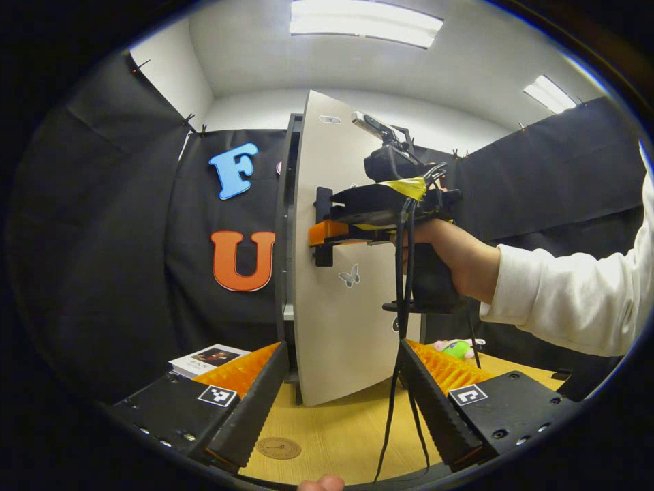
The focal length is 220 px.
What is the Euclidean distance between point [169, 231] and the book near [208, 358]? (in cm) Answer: 68.0 centimeters
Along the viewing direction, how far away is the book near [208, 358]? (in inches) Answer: 19.8 inches
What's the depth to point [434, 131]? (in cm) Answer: 156.7 centimeters
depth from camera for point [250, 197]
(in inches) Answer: 38.6 inches
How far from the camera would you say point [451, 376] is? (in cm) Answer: 8.0 centimeters
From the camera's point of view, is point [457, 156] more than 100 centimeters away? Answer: Yes
